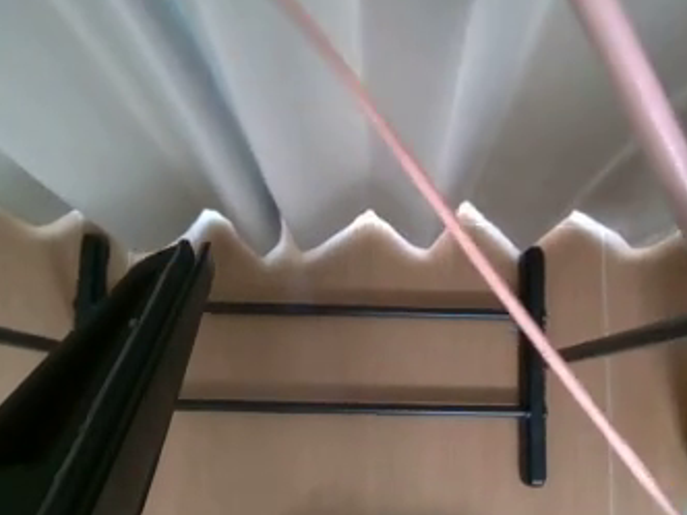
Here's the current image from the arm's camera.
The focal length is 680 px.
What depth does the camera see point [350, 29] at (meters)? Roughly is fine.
0.61 m

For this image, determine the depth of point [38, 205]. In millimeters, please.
1108 mm

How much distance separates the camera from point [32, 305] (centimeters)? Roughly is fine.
120 cm

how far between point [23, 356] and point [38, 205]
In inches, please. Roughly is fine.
10 in

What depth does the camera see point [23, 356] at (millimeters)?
1182 mm

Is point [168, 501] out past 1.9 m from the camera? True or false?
False

